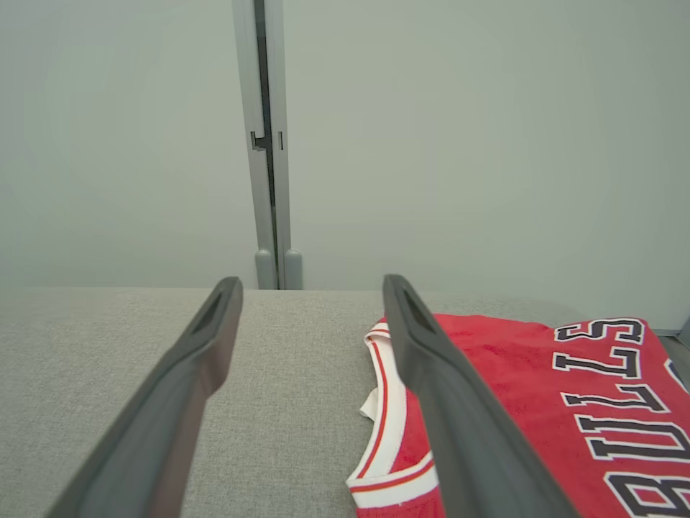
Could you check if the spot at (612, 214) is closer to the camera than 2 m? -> yes
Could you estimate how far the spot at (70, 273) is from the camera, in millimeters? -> 806 mm
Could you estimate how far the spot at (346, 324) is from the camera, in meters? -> 0.399 m
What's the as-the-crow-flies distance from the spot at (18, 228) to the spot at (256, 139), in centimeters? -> 63.1 cm
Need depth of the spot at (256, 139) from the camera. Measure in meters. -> 0.688 m
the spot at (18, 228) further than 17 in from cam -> yes
